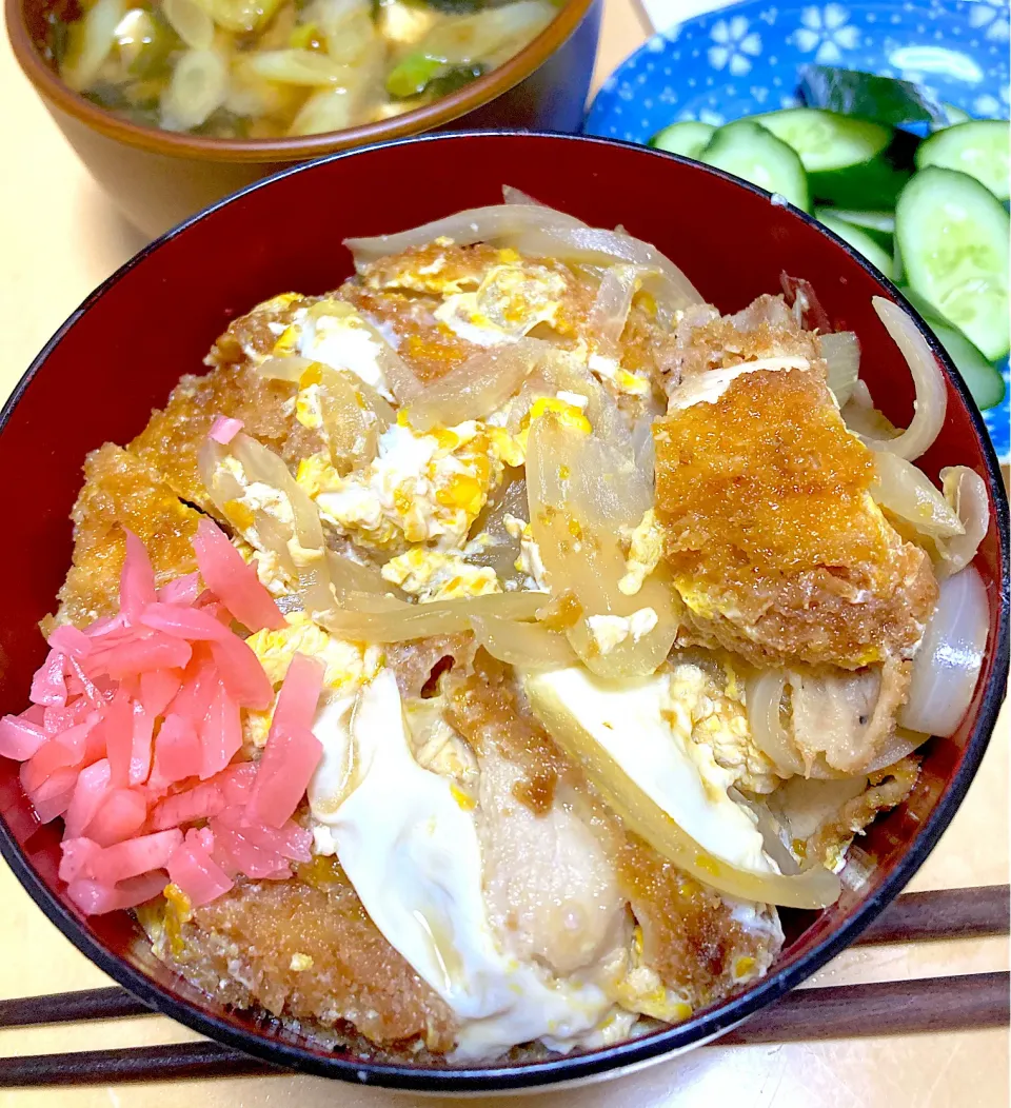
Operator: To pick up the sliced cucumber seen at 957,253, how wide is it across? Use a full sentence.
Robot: Edge to edge, the sliced cucumber seen at 957,253 spans 0.023 m.
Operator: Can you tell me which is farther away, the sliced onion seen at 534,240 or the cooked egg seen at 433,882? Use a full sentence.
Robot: Between the sliced onion seen at 534,240 and the cooked egg seen at 433,882, the object deeper in the scene is the sliced onion.
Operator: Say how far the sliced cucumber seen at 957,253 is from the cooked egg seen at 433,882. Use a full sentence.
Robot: The direct distance between the sliced cucumber seen at 957,253 and the cooked egg seen at 433,882 works out to 0.177 m.
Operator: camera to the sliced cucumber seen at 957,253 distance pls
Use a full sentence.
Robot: Seen from the camera, the sliced cucumber seen at 957,253 lies at a depth of 0.302 m.
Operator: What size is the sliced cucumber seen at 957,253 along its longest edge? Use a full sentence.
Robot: The longest measurement of the sliced cucumber seen at 957,253 is around 0.042 m.
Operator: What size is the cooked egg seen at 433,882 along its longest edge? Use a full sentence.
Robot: The true length of the cooked egg seen at 433,882, not its pixel size, is 0.058 m.
